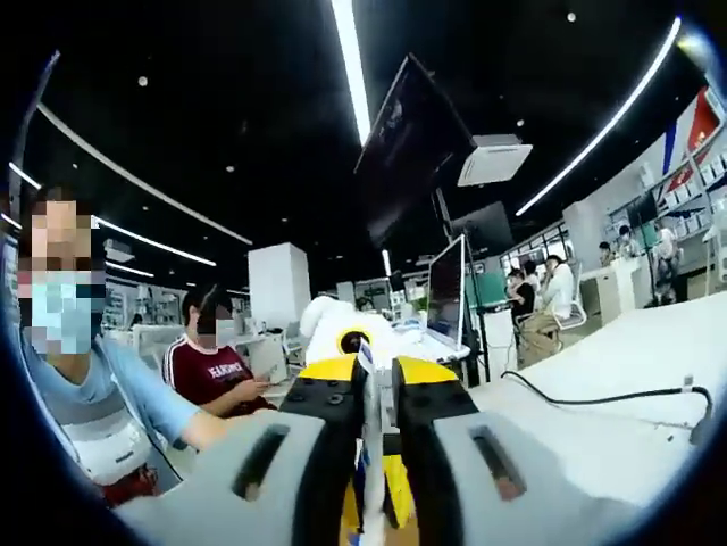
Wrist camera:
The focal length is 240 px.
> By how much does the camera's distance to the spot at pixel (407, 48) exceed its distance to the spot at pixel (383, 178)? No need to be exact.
3 feet
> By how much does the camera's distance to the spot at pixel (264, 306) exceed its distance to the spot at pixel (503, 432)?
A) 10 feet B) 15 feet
B
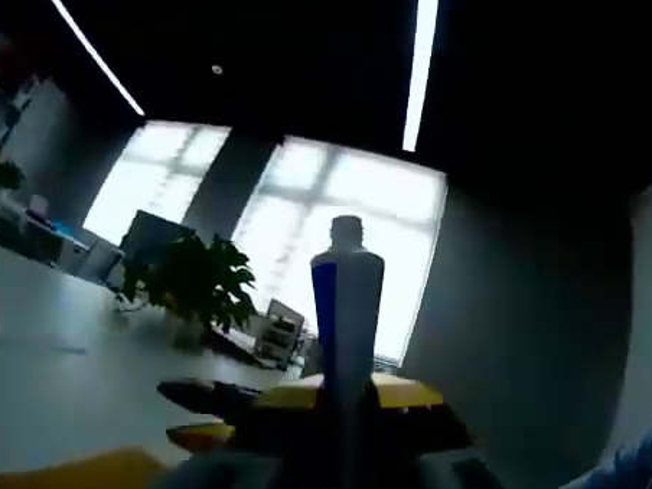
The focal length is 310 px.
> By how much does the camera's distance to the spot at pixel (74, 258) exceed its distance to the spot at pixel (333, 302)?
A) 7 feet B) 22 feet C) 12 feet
A
